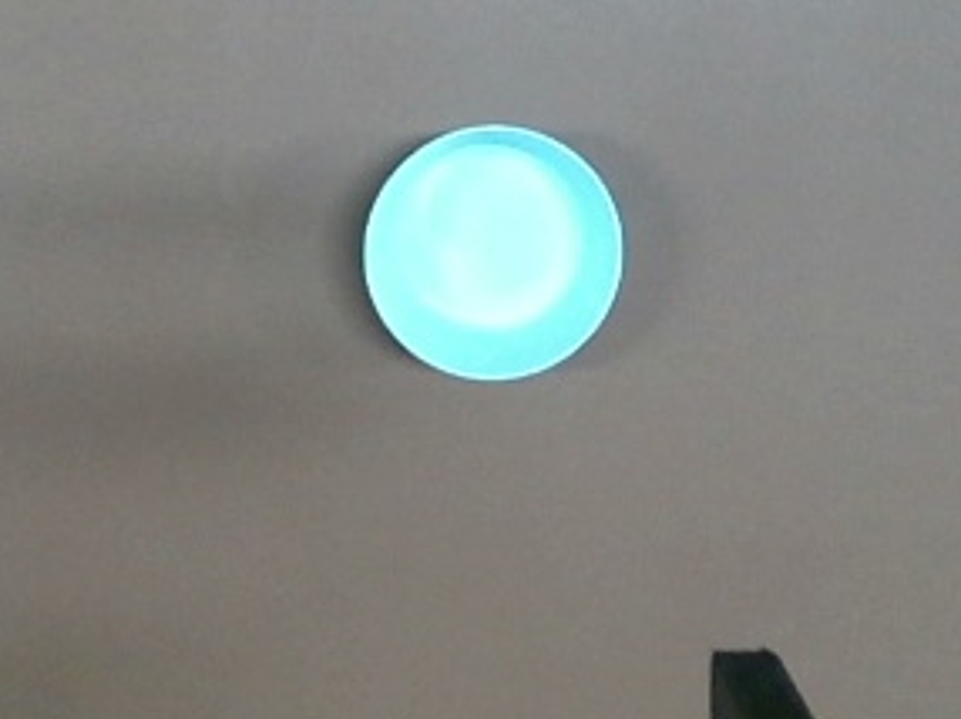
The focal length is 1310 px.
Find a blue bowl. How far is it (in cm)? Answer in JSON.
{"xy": [492, 246], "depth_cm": 63.2}
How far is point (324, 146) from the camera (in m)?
0.632
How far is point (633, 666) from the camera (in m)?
0.672
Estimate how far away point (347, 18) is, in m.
0.623
